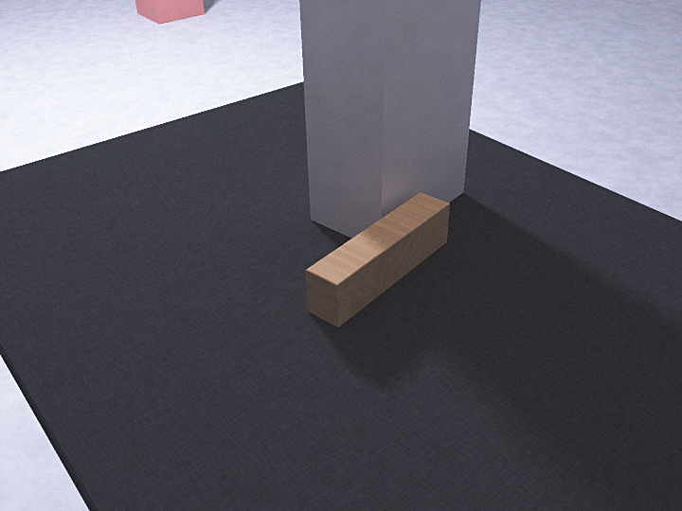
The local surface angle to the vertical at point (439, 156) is 0 deg.
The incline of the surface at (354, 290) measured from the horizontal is 90 deg.
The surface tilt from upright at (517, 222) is 90 deg.
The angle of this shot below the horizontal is 35 deg.
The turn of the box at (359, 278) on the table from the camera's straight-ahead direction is 41 deg.
